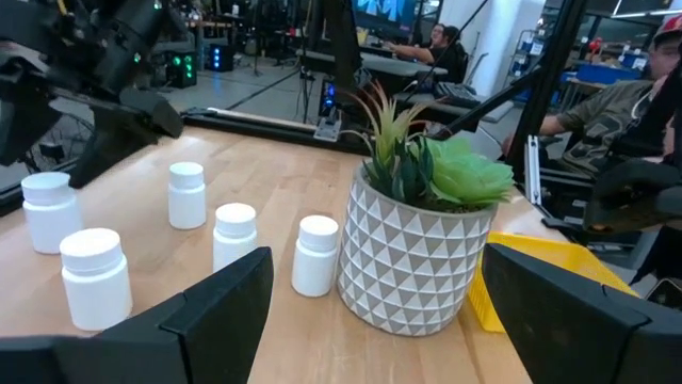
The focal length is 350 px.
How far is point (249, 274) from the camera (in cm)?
8.7
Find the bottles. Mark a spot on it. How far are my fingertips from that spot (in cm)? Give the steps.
Where the fingertips would meet: at (375, 256), depth ≈ 11.0 cm
Bottles: at (236, 235), depth ≈ 30.6 cm
Forward = object depth − fingertip depth = 30.6 − 11.0 = 19.6 cm
Right of the fingertips ≈ -10.6 cm
Down from the fingertips ≈ 1.6 cm
Straight-line distance = √(forward² + right² + down²) = √(19.6² + (-10.6)² + 1.6²) = 22.3 cm
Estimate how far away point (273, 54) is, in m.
4.66
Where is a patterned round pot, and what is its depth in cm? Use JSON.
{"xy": [410, 266], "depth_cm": 27.5}
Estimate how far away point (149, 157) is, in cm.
56.4
